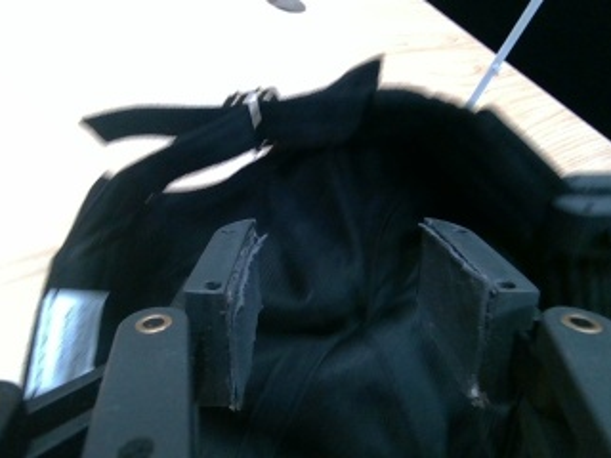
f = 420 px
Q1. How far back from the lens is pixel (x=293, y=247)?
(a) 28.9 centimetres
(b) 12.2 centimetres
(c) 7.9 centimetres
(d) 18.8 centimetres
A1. d

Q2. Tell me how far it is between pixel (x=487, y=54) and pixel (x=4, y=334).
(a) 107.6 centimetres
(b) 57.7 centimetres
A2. b

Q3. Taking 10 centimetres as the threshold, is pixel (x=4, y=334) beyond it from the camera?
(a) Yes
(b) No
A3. a

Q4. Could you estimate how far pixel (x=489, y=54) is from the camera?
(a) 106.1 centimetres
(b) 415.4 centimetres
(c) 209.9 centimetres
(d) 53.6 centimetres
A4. d

